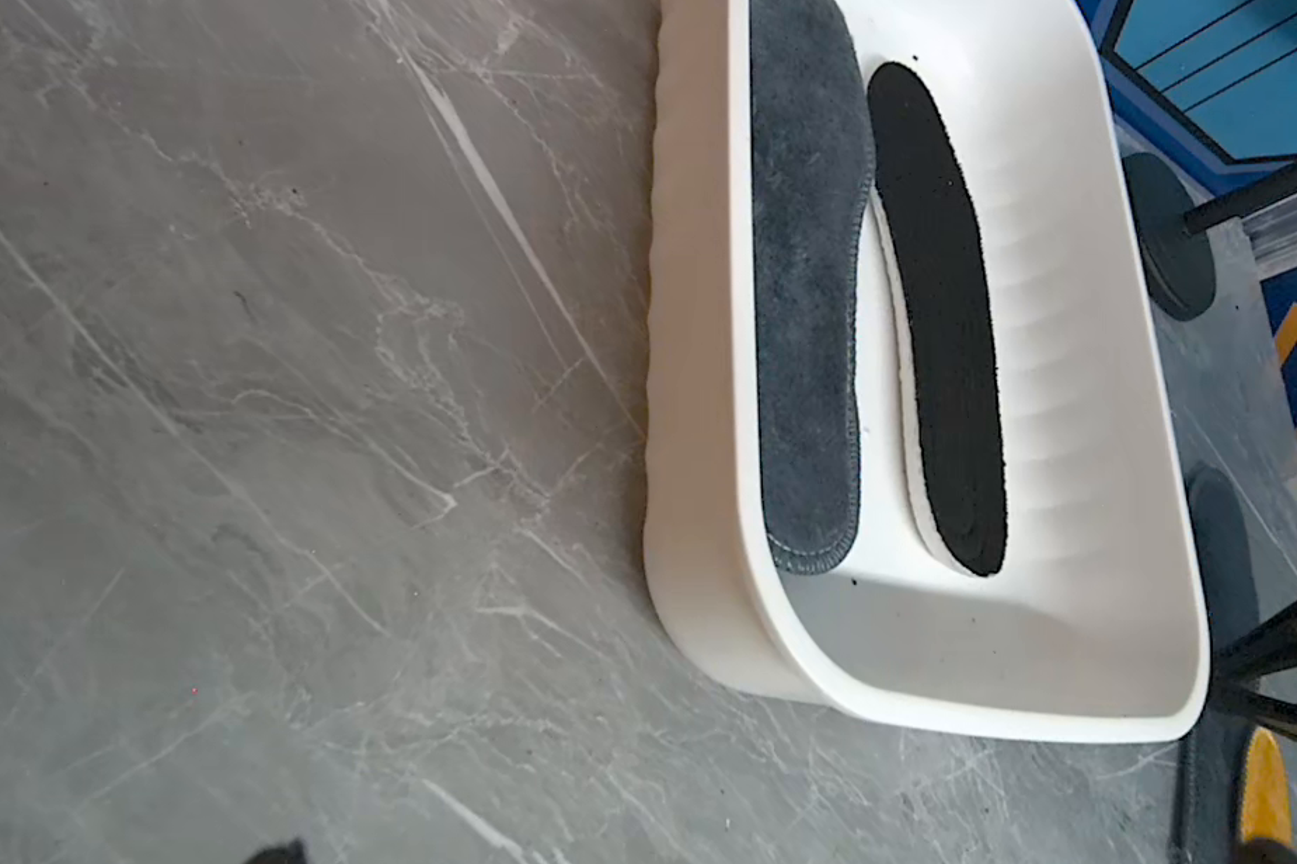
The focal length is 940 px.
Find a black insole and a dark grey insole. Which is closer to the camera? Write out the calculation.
Black insole: at (933, 227), depth ≈ 43.5 cm
Dark grey insole: at (811, 122), depth ≈ 38.6 cm
Depths: 38.6 < 43.5
Answer: dark grey insole
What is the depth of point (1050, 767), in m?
0.40
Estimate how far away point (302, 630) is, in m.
0.22
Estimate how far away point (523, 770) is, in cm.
24.8
